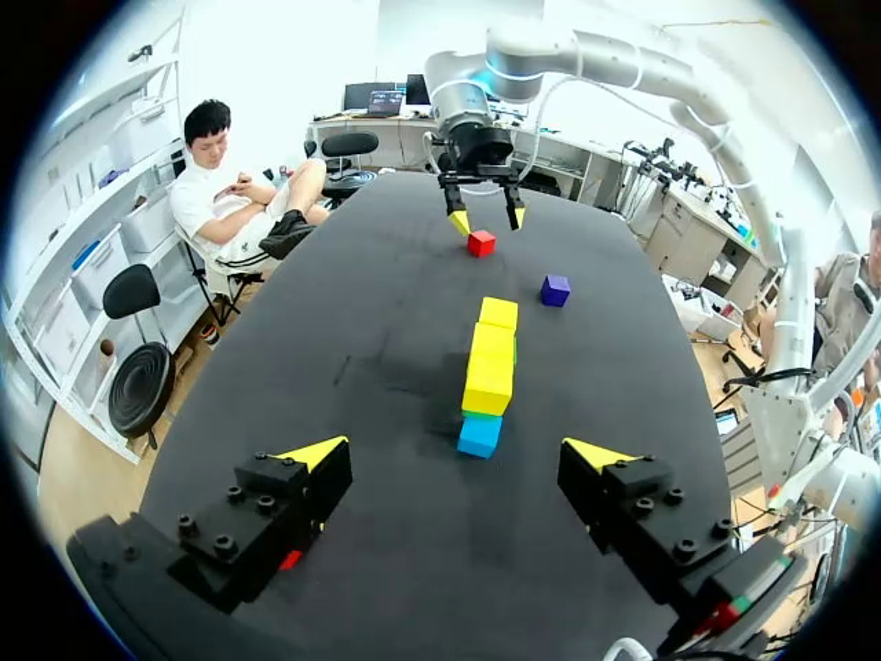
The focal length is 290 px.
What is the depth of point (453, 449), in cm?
24.6
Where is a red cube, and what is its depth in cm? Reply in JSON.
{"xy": [482, 241], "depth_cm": 42.7}
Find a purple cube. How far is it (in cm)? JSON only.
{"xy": [555, 289], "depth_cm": 36.5}
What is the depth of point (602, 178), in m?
2.314
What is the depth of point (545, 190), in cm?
239.8
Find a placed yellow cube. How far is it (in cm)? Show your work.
Pixel: (493, 340)
Endpoints: (472, 338), (513, 344)
Apparent size = sqrt((513 - 472)^2 + (344 - 338)^2) = 41 px
Physical size ≈ 3.2 cm
Distance from the camera = focal length * physical size / apparent size = 290 * 3.2 / 41 = 22.6 cm
